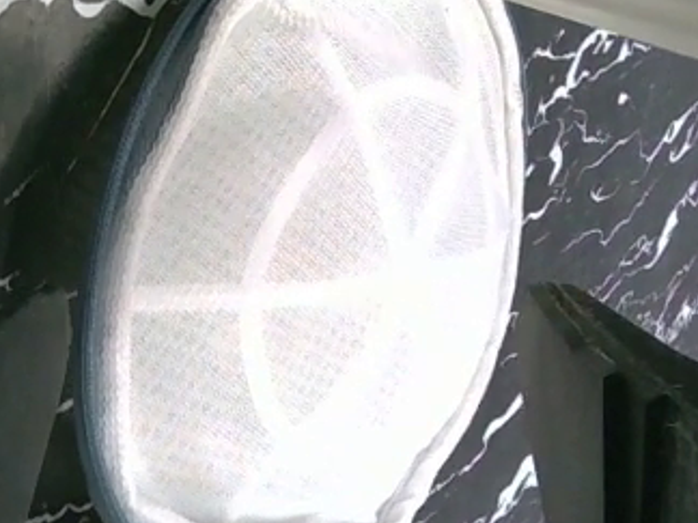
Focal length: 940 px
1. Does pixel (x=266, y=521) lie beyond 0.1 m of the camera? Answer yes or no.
Yes.
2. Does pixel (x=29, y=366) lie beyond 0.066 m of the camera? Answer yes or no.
Yes.
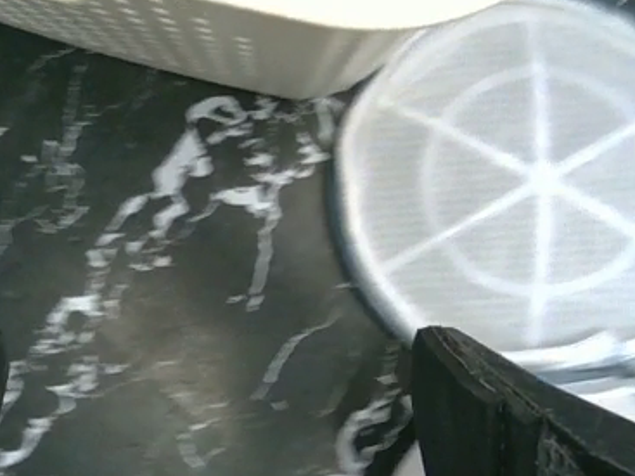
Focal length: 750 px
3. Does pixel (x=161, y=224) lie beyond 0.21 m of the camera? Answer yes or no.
Yes.
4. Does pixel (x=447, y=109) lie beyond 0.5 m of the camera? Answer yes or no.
No.
